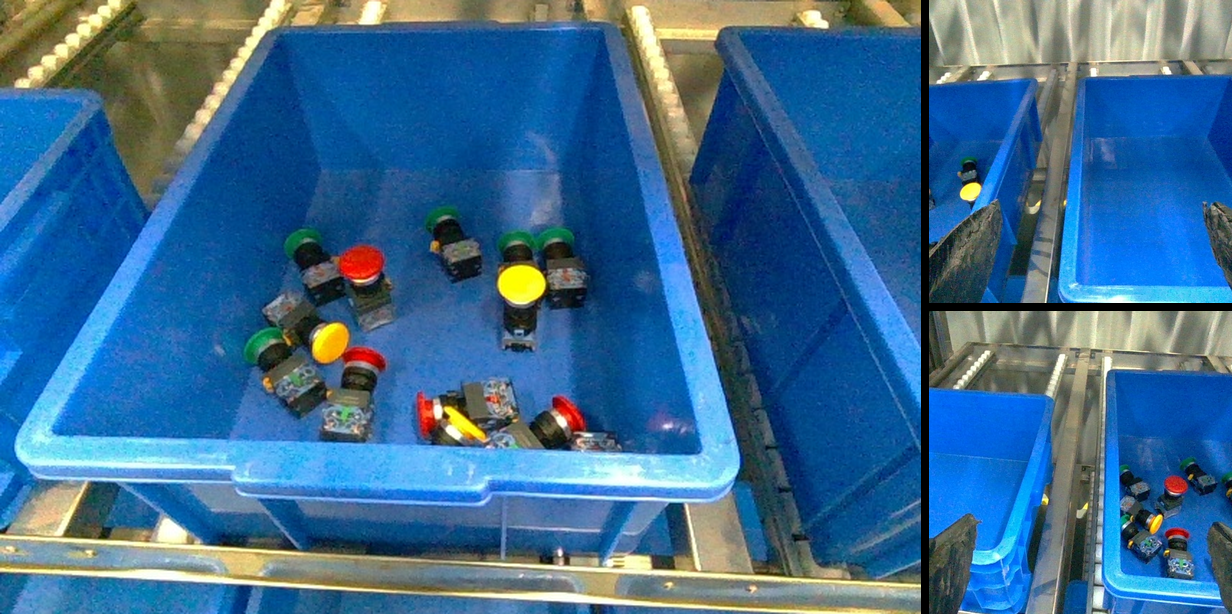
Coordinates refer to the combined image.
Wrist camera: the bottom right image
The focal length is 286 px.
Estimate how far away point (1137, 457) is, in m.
0.67
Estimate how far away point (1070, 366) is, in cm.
98.8
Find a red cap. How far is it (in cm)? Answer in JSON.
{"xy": [1175, 484], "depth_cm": 51.1}
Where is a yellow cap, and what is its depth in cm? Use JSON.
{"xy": [1155, 522], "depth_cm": 48.4}
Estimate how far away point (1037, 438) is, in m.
0.44
